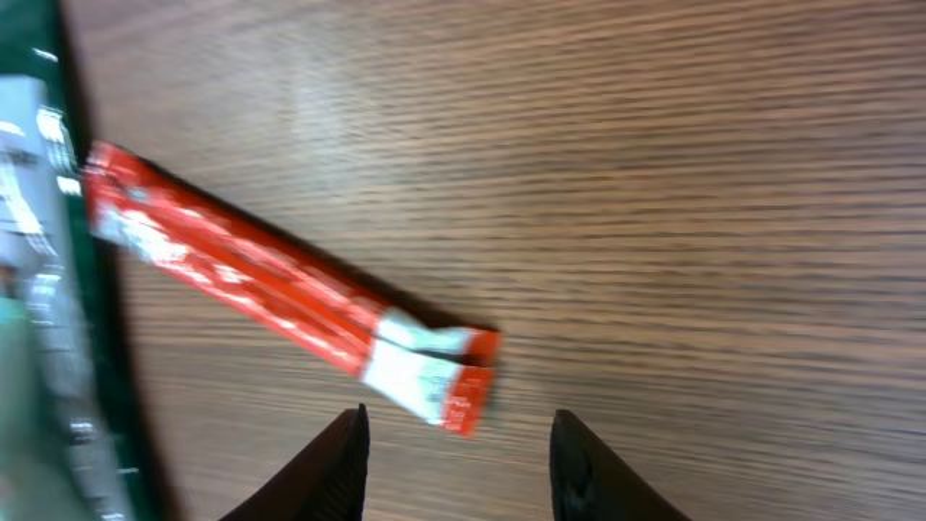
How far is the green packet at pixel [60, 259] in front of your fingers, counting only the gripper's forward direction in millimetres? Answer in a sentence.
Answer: Along the tool axis, the green packet at pixel [60, 259] sits beyond the tool tip by 77 mm.
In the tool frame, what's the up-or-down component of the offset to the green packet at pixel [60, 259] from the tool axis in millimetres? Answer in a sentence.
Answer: In the eye-in-hand camera, the up/down gap between the gripper's aim and the green packet at pixel [60, 259] is 3 mm up.
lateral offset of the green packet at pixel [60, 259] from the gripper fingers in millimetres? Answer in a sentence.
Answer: The off-center distance of the green packet at pixel [60, 259] from the gripper centerline is 142 mm left.
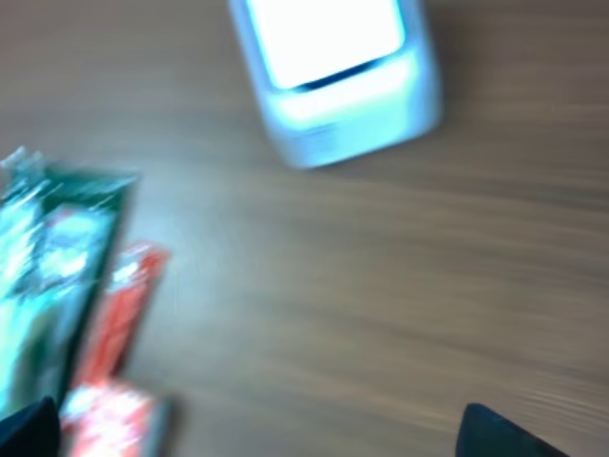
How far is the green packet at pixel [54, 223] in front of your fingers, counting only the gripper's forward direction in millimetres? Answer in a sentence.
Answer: Along the tool axis, the green packet at pixel [54, 223] sits beyond the tool tip by 310 mm.
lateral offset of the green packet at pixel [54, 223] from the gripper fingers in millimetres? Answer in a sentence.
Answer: The off-center distance of the green packet at pixel [54, 223] from the gripper centerline is 182 mm left.
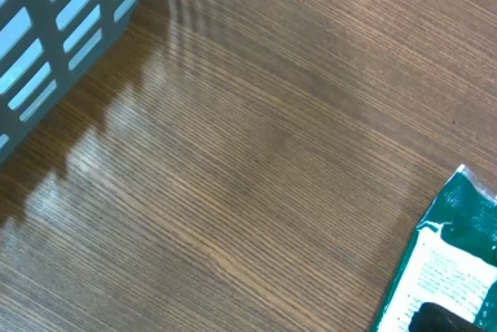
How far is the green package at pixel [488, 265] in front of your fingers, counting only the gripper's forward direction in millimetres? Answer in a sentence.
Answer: Along the tool axis, the green package at pixel [488, 265] sits beyond the tool tip by 137 mm.
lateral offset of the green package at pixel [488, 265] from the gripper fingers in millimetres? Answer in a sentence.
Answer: The off-center distance of the green package at pixel [488, 265] from the gripper centerline is 183 mm right.
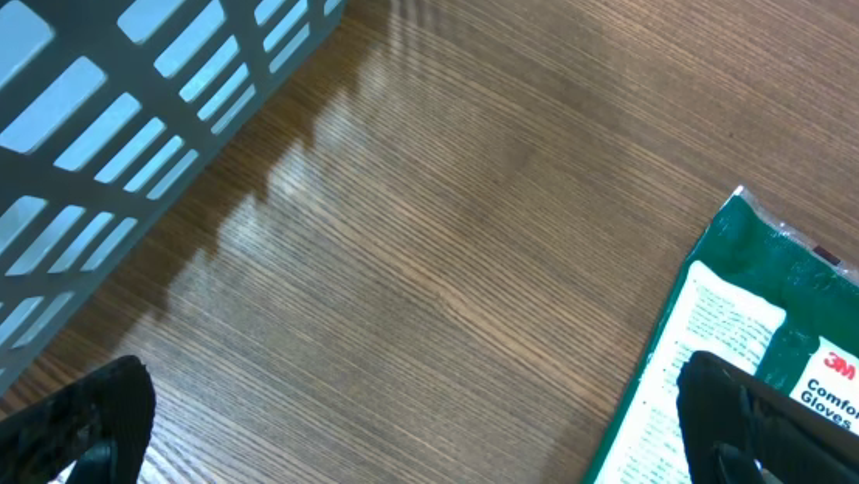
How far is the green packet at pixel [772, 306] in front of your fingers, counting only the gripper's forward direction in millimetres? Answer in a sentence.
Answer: Along the tool axis, the green packet at pixel [772, 306] sits beyond the tool tip by 138 mm.
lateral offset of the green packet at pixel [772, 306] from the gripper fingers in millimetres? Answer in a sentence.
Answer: The off-center distance of the green packet at pixel [772, 306] from the gripper centerline is 184 mm right.
